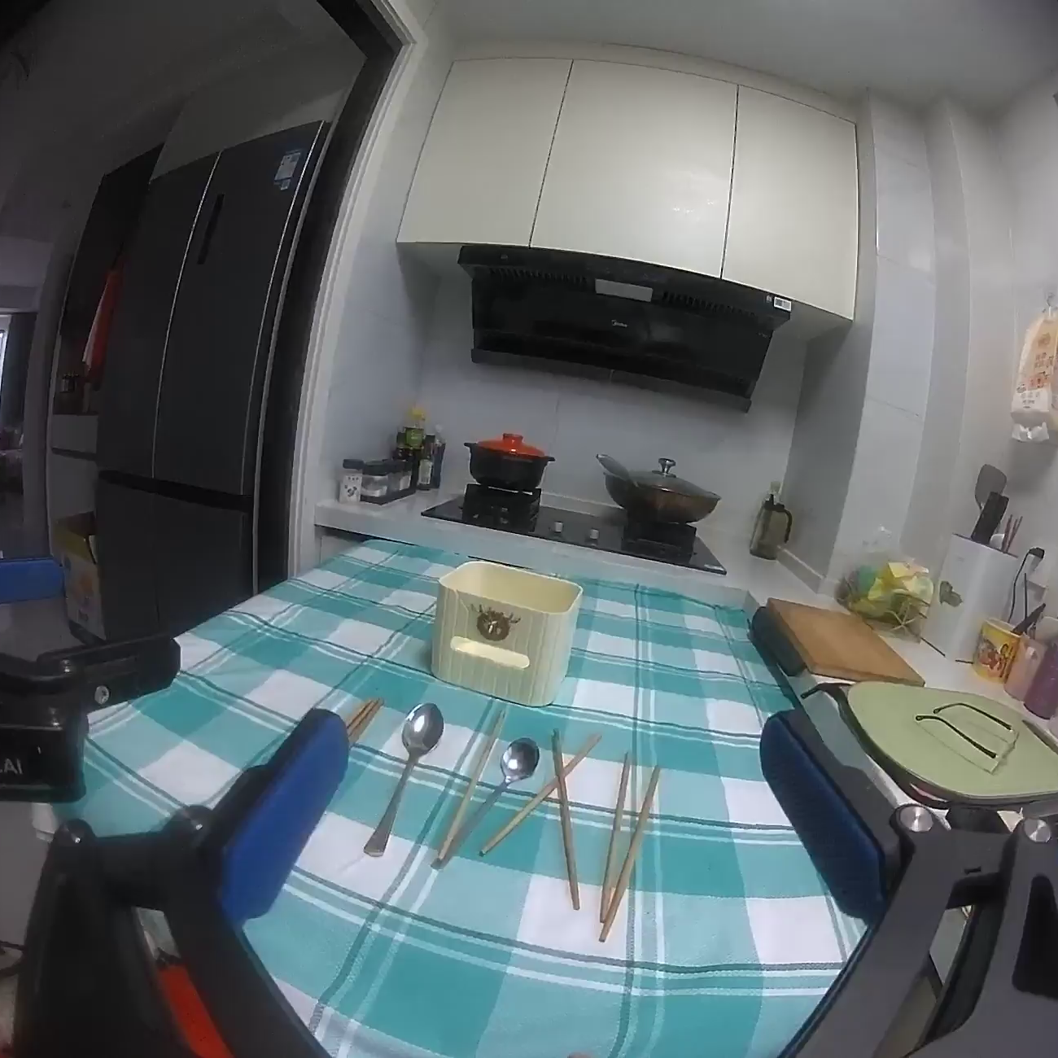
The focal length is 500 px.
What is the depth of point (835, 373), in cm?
114.4
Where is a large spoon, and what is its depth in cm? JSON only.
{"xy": [422, 729], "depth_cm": 46.1}
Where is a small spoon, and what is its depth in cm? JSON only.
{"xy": [522, 754], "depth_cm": 45.2}
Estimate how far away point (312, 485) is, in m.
1.06
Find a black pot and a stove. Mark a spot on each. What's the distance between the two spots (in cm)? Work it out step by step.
Black pot: pixel (513, 465), depth ≈ 126.8 cm
Stove: pixel (490, 509), depth ≈ 129.5 cm
Offset across the image ≈ 12.6 cm
Depth offset = 129.5 − 126.8 = 2.7 cm
Total distance = √(offset across the image² + depth offset²) = √(12.6² + 2.7²) = 12.9 cm
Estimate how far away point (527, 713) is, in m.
0.56
